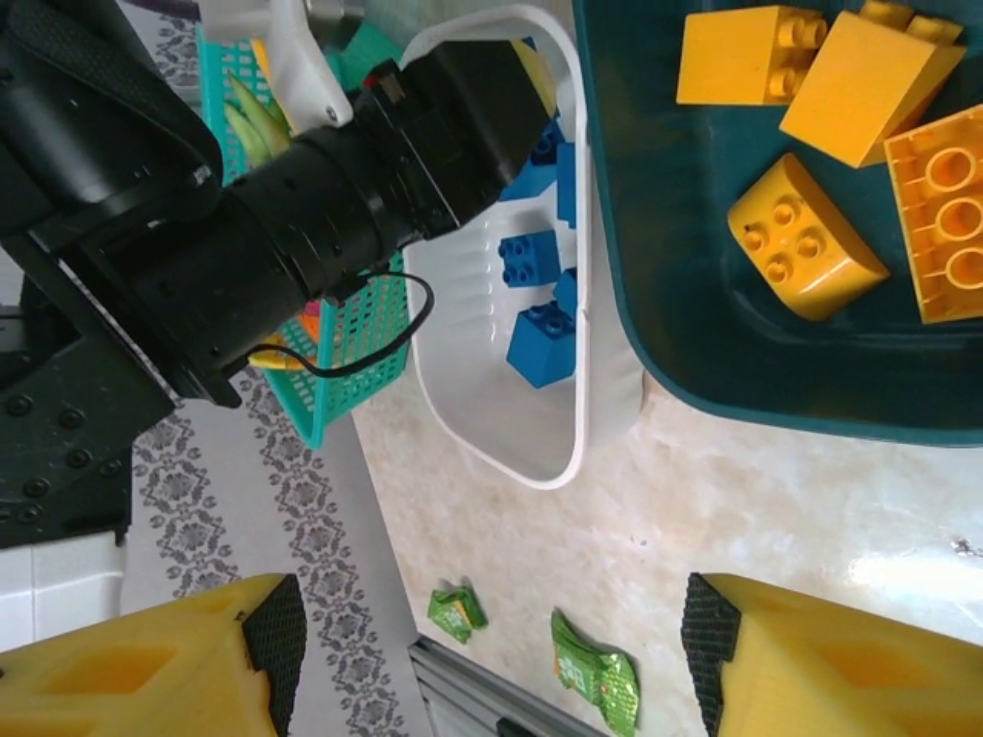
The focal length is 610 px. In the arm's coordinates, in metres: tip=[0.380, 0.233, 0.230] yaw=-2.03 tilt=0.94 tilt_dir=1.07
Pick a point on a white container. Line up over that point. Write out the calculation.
White container: pixel (507, 446)
Going straight down, the gripper lands: right of the picture
Gap right in the picture ≈ -0.206 m
Gap up in the picture ≈ -0.127 m
Picture right, in the arm's axes = (cos(yaw), sin(yaw)) = (cos(-2.03), sin(-2.03)) = (-0.443, -0.896)
Picture up, in the arm's axes = (-sin(yaw), cos(yaw)) = (0.896, -0.443)
Move = gap right · picture right + gap up · picture up = -0.206 · (-0.443, -0.896) + (-0.127) · (0.896, -0.443) = (-0.023, 0.241) m
New position = tip + move = (0.380, 0.233) + (-0.023, 0.241) = (0.357, 0.474) m
Distance to move = √((-0.023)² + 0.241²) = 0.242 m
Lined up to begin with (within 0.02 m)? 0.242 ≥ 0.02, so no
